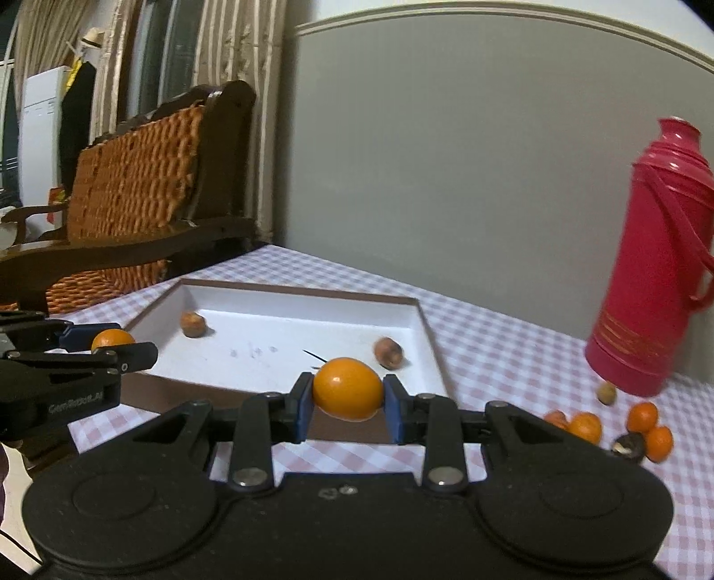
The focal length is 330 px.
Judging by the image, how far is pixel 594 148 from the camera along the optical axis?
0.372 metres

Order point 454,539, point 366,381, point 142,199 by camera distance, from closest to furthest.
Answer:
point 454,539 → point 366,381 → point 142,199

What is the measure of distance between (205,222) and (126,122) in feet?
3.078

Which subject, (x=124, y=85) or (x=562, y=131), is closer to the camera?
(x=562, y=131)

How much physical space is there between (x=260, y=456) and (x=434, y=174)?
0.577 metres

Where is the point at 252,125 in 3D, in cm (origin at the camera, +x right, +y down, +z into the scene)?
(-22.4, -41.4, 67.7)

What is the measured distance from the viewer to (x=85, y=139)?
1.420 meters

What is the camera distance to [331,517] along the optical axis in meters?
0.047

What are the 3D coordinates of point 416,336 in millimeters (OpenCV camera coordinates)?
(83, 41, 400)

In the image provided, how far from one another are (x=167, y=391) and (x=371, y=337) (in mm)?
250

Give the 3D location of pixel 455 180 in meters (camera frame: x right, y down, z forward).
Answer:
(0.185, -0.214, 0.531)

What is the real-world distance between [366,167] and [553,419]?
1.802 feet

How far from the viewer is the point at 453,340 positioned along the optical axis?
16.81 inches

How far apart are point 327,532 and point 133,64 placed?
7.578 feet

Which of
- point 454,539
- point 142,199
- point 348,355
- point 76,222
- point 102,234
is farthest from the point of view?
point 76,222

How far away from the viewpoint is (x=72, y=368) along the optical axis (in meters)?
0.117

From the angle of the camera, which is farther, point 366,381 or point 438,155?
point 438,155

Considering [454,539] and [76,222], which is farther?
[76,222]

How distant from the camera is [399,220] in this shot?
0.618 metres

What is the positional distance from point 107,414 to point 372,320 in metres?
0.335

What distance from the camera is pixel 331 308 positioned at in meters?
0.433

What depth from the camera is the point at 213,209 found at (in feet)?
2.253

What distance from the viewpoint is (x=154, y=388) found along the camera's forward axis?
0.799 feet
